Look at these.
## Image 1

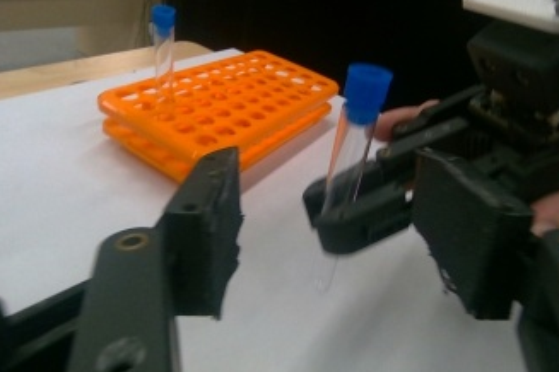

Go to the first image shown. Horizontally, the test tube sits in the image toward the left.
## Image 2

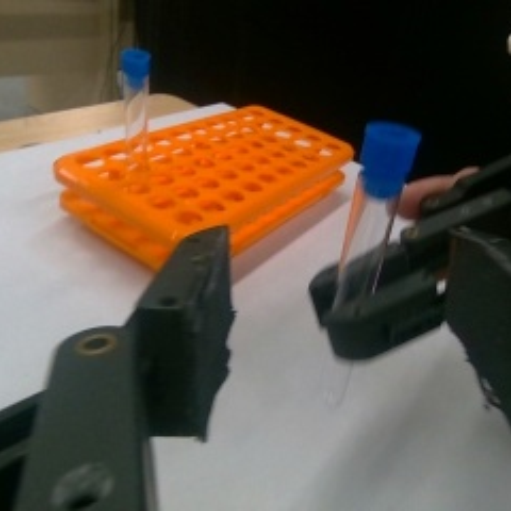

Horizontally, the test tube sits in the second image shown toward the left.
